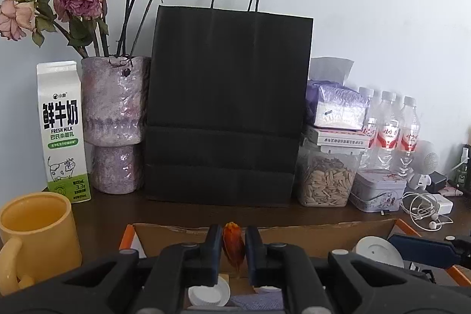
Q1. Which would be the incorrect pick if the instruction was 'take the one on the left in this view', the yellow mug or the seed jar?
[a] the yellow mug [b] the seed jar
A1. b

Q2. Turning the camera which way, right or left, would succeed in moving the yellow mug toward the centre of the frame?
[a] right [b] left
A2. b

Q3. Suppose one were moved onto the camera's line of sight to the other, both keeping their distances. Which of the yellow mug or the seed jar would be blocked?
[a] the yellow mug [b] the seed jar
A3. b

Q4. If something struck the milk carton at pixel (63, 133) on its right as seen in the photo, would the milk carton at pixel (63, 133) move toward the edge or the middle of the frame?
[a] the edge [b] the middle
A4. a

